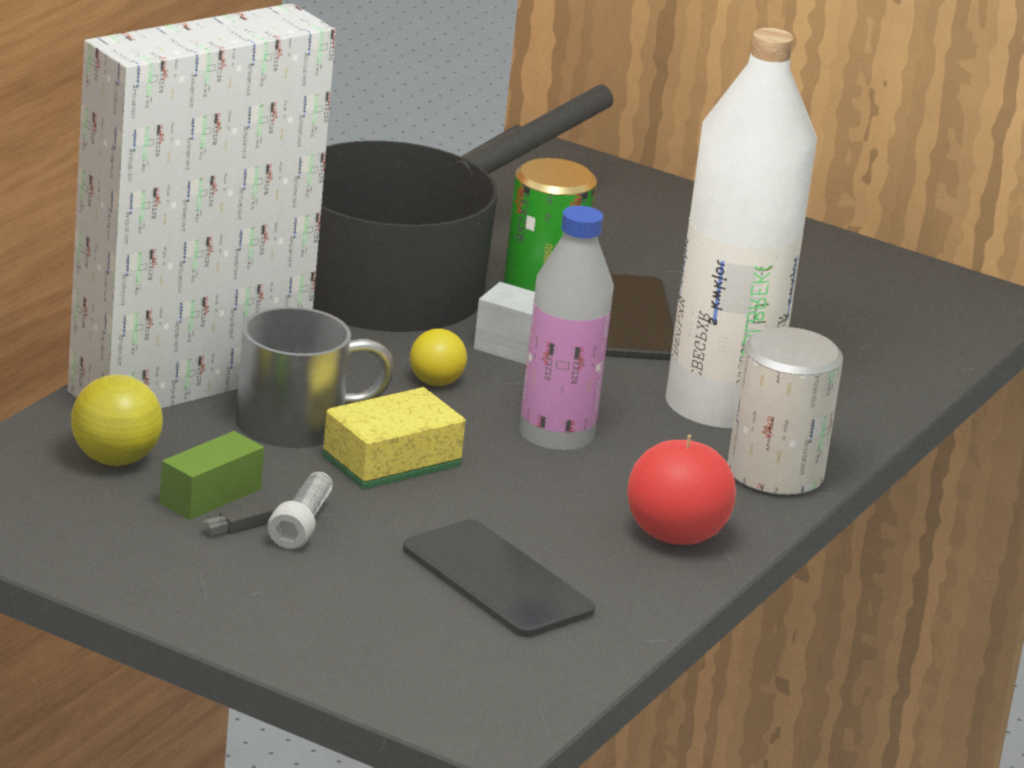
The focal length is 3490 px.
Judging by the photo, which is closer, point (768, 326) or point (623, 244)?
point (768, 326)

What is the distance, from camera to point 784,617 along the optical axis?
3.265 m

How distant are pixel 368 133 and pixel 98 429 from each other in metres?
2.962

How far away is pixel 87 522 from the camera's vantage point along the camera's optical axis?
2489 millimetres

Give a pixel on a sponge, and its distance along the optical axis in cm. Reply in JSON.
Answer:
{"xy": [393, 438], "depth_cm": 256.6}

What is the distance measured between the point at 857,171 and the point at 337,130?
8.126ft

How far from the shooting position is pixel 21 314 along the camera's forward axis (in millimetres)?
3103

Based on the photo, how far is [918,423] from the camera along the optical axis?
2760 millimetres

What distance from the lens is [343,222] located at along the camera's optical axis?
2774mm

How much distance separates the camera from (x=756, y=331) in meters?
2.684

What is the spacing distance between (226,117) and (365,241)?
0.238 m

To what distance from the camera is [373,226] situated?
9.079ft

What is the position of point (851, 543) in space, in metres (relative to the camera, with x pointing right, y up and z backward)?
(0.311, -0.146, -3.198)

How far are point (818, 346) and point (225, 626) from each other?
20.51 inches

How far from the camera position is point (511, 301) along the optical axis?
278.1 cm

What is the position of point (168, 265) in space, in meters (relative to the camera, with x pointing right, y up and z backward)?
(-0.256, 0.088, -2.598)

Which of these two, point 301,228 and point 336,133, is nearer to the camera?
point 301,228

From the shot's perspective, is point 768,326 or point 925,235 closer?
point 768,326

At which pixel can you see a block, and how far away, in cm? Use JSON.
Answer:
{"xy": [211, 475], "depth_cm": 250.6}
